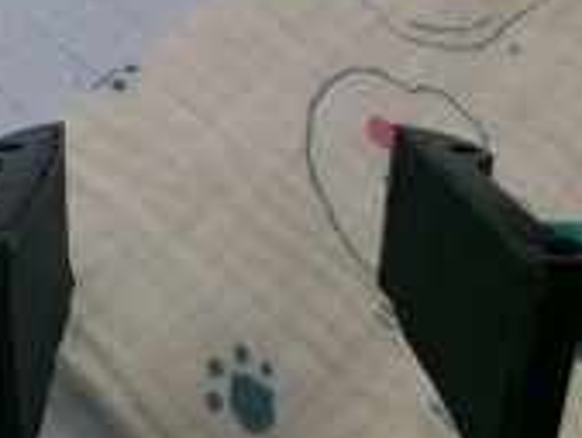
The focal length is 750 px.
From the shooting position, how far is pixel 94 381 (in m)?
0.12

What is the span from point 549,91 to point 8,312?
16.3 centimetres

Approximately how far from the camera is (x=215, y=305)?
0.14 metres

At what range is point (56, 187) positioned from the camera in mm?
89

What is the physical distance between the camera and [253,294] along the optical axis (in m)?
0.15

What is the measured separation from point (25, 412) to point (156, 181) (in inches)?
3.26

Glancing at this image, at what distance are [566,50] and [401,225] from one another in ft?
0.42

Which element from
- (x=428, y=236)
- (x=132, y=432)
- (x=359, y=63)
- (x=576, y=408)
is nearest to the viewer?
(x=428, y=236)

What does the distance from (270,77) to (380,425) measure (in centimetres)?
7.8

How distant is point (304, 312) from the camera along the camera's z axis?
0.494 feet

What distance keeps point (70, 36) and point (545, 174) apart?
0.12 m

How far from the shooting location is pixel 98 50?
0.568 ft

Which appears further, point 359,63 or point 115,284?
point 359,63

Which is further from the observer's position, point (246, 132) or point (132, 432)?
point (246, 132)

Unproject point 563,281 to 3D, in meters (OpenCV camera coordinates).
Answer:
(0.025, 0.005, 0.076)

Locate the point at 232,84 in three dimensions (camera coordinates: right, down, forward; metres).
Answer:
(-0.014, -0.031, 0.169)

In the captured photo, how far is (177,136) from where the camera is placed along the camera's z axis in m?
0.16

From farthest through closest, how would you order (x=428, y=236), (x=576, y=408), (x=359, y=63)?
(x=359, y=63) → (x=576, y=408) → (x=428, y=236)

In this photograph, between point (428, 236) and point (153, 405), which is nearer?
point (428, 236)

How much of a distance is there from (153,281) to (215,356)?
18 millimetres

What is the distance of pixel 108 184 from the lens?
5.86 inches

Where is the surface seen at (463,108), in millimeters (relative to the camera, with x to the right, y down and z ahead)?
(40, -27, 189)

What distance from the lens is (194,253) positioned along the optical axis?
5.85 inches
